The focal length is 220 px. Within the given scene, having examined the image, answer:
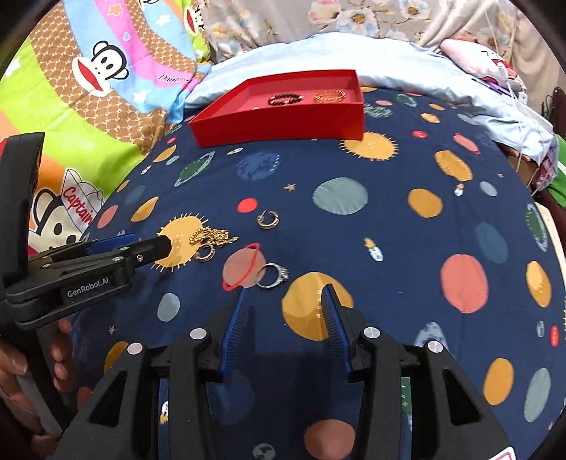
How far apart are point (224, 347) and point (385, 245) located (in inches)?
5.17

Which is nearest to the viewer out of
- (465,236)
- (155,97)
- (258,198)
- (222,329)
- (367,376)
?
(367,376)

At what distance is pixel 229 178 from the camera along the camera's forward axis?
238 millimetres

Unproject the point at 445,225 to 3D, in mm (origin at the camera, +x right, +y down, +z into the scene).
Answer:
(137, -11, 149)

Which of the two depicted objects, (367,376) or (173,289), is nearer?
(367,376)

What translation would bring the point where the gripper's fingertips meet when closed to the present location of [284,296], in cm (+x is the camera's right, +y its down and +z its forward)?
(-0.1, 0.3, 1.6)

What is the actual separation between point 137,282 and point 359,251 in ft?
0.662

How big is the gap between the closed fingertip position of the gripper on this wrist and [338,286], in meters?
0.038

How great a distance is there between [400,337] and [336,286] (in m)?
0.056

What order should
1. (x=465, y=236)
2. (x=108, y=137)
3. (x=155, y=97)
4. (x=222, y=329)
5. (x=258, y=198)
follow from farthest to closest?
(x=155, y=97) → (x=108, y=137) → (x=258, y=198) → (x=465, y=236) → (x=222, y=329)

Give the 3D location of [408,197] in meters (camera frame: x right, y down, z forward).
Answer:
(0.112, -0.036, 0.174)

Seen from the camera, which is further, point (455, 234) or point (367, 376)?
point (455, 234)

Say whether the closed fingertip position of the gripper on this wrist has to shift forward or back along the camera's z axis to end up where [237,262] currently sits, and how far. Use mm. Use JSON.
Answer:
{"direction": "forward", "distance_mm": 40}

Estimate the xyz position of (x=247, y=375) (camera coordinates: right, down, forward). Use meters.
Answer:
(-0.023, 0.086, 0.117)

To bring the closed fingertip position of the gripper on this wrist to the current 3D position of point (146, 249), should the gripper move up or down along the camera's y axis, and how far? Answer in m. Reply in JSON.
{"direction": "up", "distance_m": 0.028}

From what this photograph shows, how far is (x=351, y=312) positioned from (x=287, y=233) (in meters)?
0.095

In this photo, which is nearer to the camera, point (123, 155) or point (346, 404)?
point (346, 404)

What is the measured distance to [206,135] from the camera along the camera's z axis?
280 millimetres

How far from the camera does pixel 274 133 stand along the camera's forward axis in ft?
0.846

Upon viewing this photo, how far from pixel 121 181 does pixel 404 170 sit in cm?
47.3

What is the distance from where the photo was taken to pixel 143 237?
21.2 centimetres

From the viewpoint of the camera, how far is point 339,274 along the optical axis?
14.7 centimetres

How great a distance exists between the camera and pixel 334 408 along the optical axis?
0.096 metres

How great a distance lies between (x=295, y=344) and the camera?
125mm

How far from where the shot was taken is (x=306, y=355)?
0.119 m

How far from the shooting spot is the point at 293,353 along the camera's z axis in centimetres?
12.2
